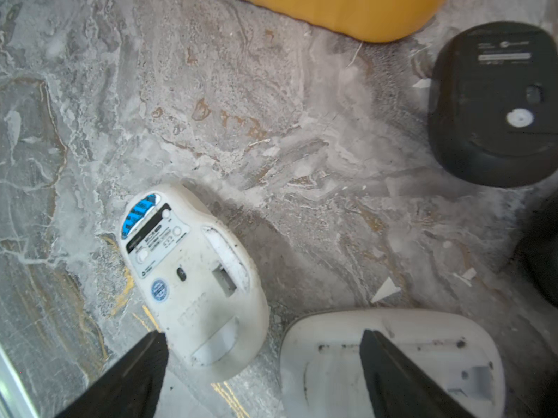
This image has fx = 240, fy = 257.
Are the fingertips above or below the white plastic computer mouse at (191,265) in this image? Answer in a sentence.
In the image, the fingertips are below the white plastic computer mouse at (191,265).
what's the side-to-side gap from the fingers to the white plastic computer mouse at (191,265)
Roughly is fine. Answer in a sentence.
That's 4 cm left.
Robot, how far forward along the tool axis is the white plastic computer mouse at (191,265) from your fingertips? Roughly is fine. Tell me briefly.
About 4 cm along the axis.
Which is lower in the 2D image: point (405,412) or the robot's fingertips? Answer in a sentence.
In the 2D image, point (405,412) appears lower than the robot's fingertips.
